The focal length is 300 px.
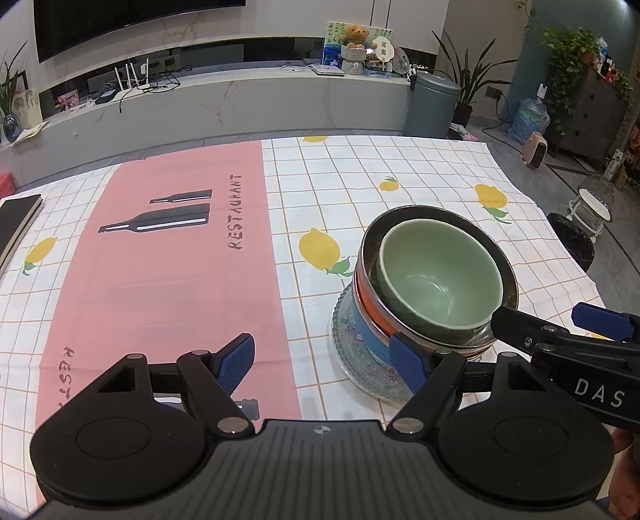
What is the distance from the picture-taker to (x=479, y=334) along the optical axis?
0.170m

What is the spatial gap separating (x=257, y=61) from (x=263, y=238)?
1.559 m

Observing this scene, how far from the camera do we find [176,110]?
47.56 inches

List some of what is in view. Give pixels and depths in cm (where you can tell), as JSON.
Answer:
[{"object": "orange bowl", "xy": [370, 310], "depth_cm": 18.8}, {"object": "steel bowl", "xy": [506, 268], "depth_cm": 20.3}, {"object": "patterned glass plate", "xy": [352, 360]}, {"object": "pink panel", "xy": [160, 256], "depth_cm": 33.1}, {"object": "dark book", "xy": [16, 224]}, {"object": "blue bowl", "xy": [370, 340], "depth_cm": 20.1}]

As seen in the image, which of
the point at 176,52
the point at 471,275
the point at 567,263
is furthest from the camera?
the point at 176,52

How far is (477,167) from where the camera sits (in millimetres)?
564

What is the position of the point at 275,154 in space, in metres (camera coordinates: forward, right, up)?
(0.501, -0.083, 0.200)

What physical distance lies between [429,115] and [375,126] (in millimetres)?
329

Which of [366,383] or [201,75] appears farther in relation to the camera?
[201,75]

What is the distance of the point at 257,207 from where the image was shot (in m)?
0.402

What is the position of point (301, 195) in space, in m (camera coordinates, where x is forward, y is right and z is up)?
(0.428, -0.030, 0.104)

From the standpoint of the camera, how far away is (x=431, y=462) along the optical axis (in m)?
0.046

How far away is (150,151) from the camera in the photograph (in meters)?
1.281

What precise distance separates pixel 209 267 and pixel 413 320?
24.6cm

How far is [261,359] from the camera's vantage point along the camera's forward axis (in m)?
0.265

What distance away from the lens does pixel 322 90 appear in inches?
52.18

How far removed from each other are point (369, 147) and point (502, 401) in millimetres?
559

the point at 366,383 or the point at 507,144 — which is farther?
the point at 507,144
